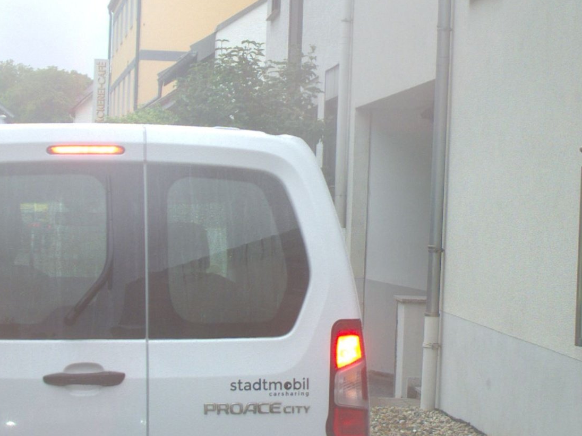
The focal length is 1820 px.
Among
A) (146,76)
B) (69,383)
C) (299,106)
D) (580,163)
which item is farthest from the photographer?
(146,76)

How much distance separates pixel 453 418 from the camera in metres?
13.5

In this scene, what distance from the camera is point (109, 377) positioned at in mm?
5470

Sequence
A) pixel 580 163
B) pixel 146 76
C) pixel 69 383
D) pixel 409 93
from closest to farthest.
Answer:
1. pixel 69 383
2. pixel 580 163
3. pixel 409 93
4. pixel 146 76

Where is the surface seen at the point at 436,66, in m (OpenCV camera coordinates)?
(1.23, -1.28, 15.42)

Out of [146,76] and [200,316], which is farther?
[146,76]

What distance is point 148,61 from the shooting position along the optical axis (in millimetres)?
59149

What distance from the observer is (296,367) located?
5.58m

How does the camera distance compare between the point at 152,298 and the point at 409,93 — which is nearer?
the point at 152,298

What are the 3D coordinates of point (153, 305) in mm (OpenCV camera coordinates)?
(-421, 266, 5559)

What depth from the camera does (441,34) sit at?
49.7 ft

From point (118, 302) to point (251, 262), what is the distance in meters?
0.43

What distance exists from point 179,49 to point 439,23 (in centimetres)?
3946

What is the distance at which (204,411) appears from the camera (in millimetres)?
5486

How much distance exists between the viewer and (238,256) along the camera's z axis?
5587 millimetres

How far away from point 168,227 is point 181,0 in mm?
49084

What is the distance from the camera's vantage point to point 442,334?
45.5ft

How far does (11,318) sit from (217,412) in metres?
0.68

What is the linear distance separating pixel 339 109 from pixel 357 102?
2750 mm

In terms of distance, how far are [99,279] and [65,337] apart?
0.21 m

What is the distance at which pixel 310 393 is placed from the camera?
558cm

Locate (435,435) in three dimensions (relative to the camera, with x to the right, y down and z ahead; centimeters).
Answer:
(98, 148, 1241)
